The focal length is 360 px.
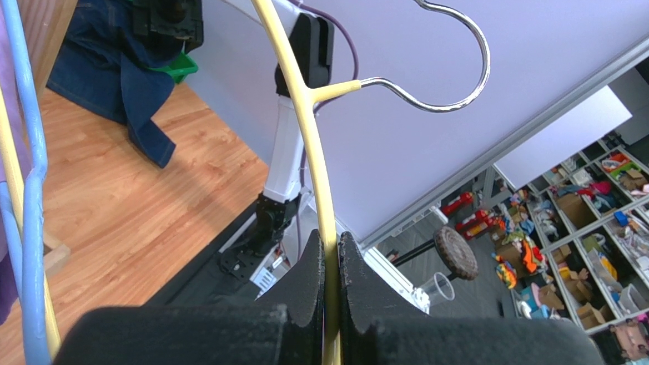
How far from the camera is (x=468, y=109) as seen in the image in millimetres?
811

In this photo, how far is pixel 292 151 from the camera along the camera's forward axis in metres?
0.64

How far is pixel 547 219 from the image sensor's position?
496.9 centimetres

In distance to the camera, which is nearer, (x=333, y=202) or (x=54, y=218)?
(x=54, y=218)

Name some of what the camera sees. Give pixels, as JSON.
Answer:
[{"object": "yellow hanger", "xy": [298, 94]}]

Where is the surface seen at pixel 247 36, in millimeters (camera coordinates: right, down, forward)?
(-187, -353, 885)

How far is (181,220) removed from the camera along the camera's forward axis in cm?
69.5

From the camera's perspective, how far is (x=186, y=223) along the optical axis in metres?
0.70

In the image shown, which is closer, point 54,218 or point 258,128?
point 54,218

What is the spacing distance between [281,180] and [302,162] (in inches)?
2.05

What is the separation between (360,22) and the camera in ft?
2.63

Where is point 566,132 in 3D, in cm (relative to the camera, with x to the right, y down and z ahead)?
(227.0, -47.1, 329.1)

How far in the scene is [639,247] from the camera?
3.68m

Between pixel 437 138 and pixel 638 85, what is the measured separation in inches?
208.98

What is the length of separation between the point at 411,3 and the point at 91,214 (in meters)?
0.72

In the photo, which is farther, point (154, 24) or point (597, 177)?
point (597, 177)

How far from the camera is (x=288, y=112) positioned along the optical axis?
0.61 meters

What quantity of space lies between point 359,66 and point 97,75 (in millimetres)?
546
